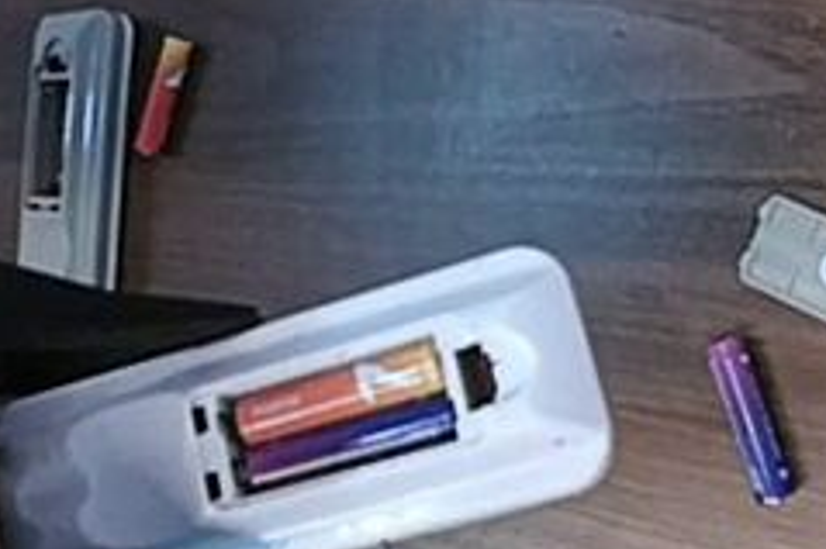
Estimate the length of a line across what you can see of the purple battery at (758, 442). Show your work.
True span ~ 4.4 cm
Edge pixels: (723, 340), (780, 503)
Span in the image = sqrt((780 - 723)**2 + (503 - 340)**2) = 173 px
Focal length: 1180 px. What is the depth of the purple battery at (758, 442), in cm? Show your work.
Depth = focal length * true span / span in the image = 1180 * 4.4 / 173 = 30.0 cm
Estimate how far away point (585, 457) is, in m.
0.216
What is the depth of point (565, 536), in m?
0.328
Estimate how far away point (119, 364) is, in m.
0.242
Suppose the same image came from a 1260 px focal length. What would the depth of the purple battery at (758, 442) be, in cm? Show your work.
Depth = focal length * true span / span in the image = 1260 * 4.4 / 173 = 32.0 cm
